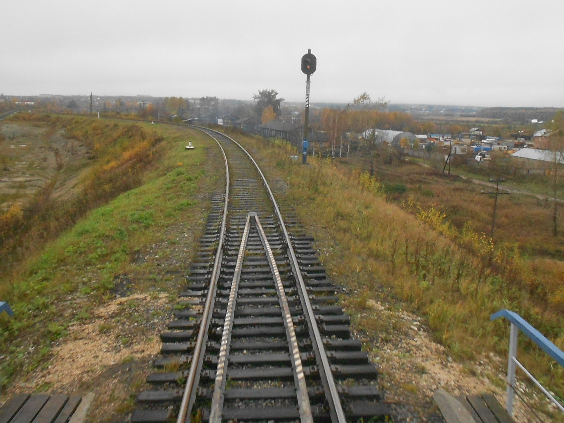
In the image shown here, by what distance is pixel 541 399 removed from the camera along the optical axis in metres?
4.74

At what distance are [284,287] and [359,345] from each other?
6.12 feet

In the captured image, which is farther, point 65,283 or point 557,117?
point 557,117

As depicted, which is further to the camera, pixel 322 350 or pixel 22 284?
pixel 22 284

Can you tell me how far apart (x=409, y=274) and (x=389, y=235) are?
227cm

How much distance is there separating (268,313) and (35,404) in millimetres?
2926

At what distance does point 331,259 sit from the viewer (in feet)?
27.1

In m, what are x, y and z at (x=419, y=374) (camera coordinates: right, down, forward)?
(1.57, 1.86, 4.88)

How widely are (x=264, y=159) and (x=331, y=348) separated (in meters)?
16.7

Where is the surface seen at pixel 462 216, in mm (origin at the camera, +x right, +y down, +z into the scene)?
(14518, 304, 33612)

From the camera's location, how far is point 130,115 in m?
71.0

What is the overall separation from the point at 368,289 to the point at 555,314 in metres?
4.13

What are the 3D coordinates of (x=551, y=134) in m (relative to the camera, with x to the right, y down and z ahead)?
(21.65, -6.29, 33.38)

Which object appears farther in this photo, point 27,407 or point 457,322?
point 457,322

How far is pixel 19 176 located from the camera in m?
32.3

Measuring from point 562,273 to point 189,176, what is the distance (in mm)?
18637

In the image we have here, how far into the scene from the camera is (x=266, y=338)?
531 centimetres

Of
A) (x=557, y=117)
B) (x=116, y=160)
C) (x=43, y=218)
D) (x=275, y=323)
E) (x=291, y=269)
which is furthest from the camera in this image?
(x=557, y=117)

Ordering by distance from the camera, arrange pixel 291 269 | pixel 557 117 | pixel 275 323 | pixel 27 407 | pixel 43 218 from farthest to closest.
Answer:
pixel 557 117
pixel 43 218
pixel 291 269
pixel 275 323
pixel 27 407

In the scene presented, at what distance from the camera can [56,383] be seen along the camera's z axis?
4649 millimetres

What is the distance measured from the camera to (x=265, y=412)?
3966 mm

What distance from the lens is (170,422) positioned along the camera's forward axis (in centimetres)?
387

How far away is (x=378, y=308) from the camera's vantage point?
6.45 m
